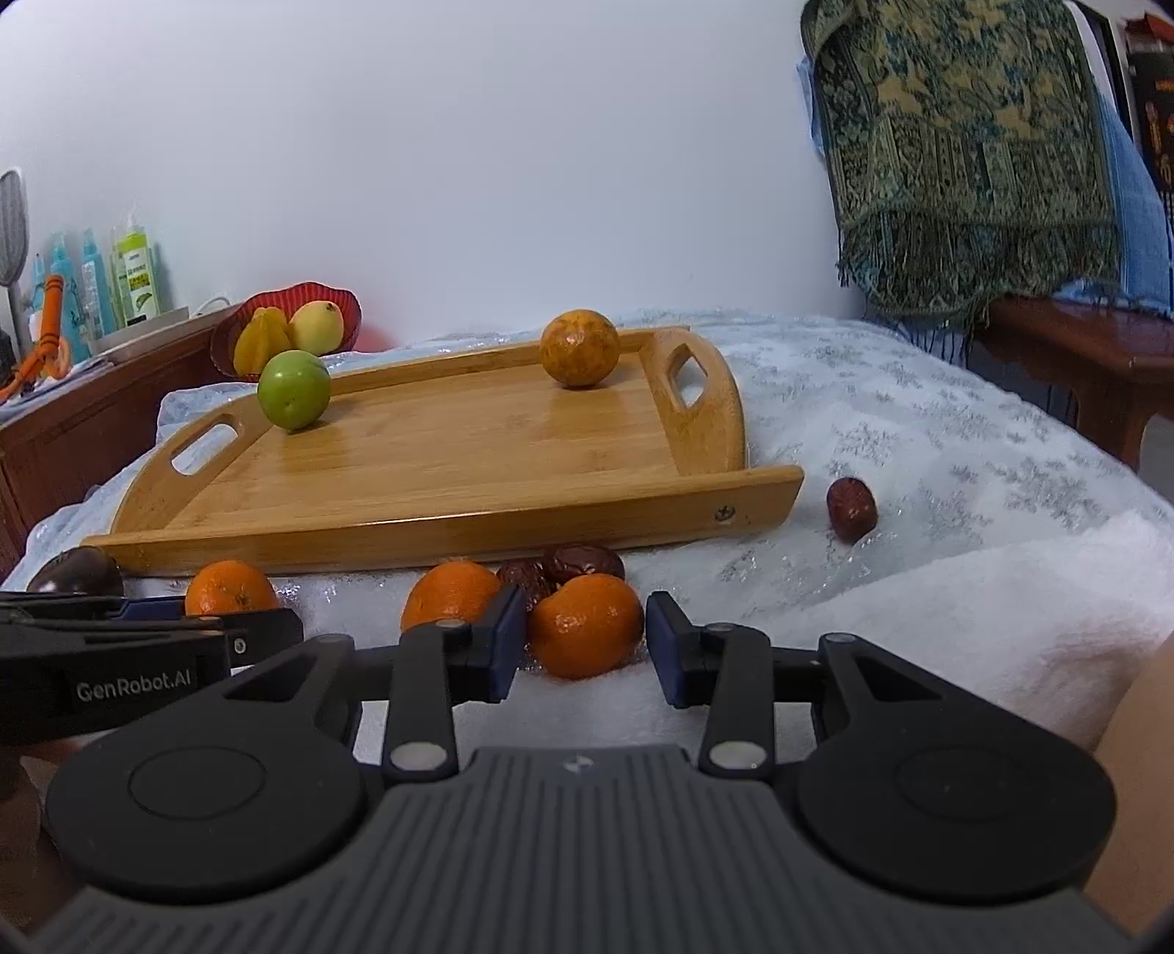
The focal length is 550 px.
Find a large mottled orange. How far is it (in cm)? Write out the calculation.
Location: (580, 343)
Edge pixels: (540, 348), (619, 348)
Apparent size = 619 − 540 = 79 px
Physical size ≈ 5.1 cm
Depth = focal length × physical size / apparent size = 550 × 5.1 / 79 = 35.5 cm
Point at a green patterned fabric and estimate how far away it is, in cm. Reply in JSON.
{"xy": [960, 114], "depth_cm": 51.8}
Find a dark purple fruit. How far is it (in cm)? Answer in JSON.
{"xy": [850, 498], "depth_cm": 20.2}
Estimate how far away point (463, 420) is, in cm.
33.8
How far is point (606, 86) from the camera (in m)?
0.634
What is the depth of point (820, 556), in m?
0.197
